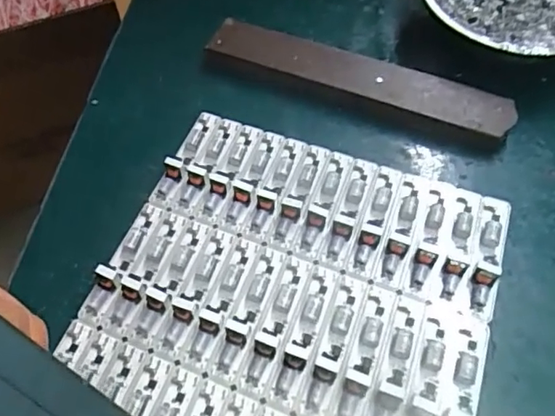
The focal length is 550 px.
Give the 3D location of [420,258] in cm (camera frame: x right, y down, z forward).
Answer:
(7.3, 2.5, 29.2)

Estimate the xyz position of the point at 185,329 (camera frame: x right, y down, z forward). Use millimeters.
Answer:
(-46, 60, 278)

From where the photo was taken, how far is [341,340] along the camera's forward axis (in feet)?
0.91

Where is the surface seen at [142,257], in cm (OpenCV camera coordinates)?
(-7.4, 2.7, 30.0)

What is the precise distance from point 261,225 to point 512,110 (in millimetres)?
170

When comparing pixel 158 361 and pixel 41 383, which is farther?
pixel 158 361

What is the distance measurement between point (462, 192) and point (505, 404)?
111 millimetres

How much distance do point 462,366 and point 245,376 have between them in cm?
10.1

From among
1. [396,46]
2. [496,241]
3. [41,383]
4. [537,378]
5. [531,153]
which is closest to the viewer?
[41,383]

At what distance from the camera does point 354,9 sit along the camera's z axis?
0.41 meters

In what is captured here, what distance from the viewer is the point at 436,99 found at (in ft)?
1.10

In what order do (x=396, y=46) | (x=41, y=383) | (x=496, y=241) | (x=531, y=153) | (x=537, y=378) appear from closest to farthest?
(x=41, y=383)
(x=537, y=378)
(x=496, y=241)
(x=531, y=153)
(x=396, y=46)

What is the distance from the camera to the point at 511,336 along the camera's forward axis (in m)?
0.28

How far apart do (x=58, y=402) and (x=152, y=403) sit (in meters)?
0.12

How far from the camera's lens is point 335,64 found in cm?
35.8

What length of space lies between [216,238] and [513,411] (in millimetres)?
164

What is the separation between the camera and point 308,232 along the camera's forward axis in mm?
304

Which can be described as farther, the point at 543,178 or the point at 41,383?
the point at 543,178

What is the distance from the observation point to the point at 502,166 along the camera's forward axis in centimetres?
33.2

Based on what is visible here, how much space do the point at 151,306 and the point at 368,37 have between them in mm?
241

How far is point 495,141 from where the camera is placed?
33.4 cm

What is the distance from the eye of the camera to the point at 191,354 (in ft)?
0.90

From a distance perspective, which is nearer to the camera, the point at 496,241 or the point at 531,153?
the point at 496,241
